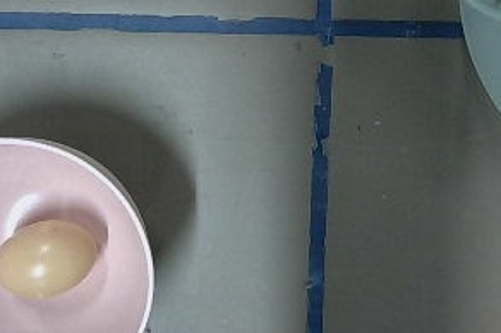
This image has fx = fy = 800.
The brown egg: how wide (cm)?
Approximately 5.2 centimetres.
Report the depth value at the brown egg. I need it in cm.
Roughly 44.6 centimetres.
